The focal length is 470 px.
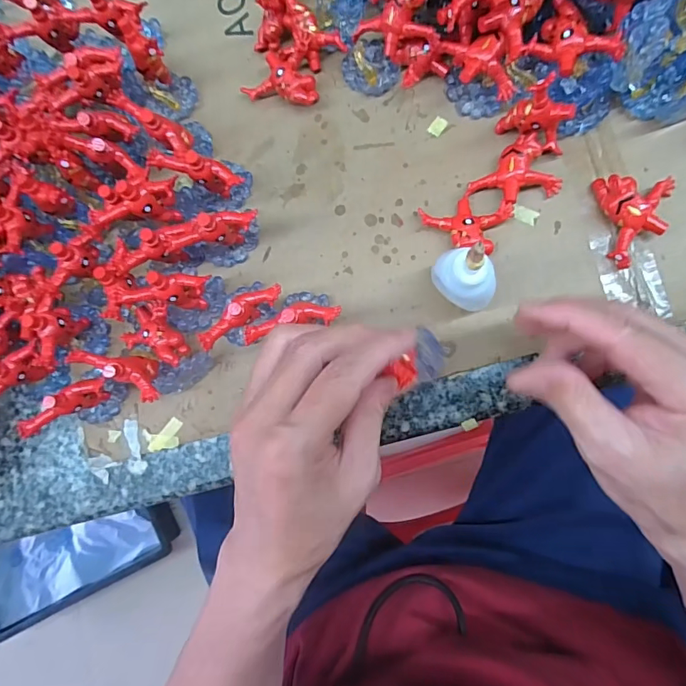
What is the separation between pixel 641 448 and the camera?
0.19 meters

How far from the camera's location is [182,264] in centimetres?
29.3

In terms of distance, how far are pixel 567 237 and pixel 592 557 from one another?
244 millimetres

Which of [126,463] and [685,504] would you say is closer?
[685,504]

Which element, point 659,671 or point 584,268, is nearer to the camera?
point 584,268

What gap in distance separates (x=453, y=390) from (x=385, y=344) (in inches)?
3.64

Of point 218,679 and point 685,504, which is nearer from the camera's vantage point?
point 685,504

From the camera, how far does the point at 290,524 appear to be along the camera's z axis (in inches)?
7.69

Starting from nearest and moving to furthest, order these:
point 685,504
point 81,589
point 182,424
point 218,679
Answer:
point 685,504
point 218,679
point 182,424
point 81,589

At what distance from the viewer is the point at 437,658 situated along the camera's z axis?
11.41 inches

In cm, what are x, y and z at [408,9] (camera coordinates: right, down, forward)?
(3.5, -17.9, 25.1)

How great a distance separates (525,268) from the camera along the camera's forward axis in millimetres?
264

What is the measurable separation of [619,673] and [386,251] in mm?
310

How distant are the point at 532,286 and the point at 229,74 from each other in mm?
233

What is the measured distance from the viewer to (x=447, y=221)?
0.26m

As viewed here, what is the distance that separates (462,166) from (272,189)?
11.5 cm

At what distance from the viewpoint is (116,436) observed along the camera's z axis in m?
0.30

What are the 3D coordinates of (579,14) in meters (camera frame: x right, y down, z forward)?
(0.121, -0.169, 0.240)

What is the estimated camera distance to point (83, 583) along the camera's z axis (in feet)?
3.26

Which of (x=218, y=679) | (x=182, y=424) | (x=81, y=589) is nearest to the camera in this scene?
(x=218, y=679)

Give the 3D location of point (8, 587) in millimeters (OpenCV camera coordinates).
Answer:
(-719, 525, 1005)

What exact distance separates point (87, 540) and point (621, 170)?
113.8 cm

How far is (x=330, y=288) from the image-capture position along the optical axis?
281mm
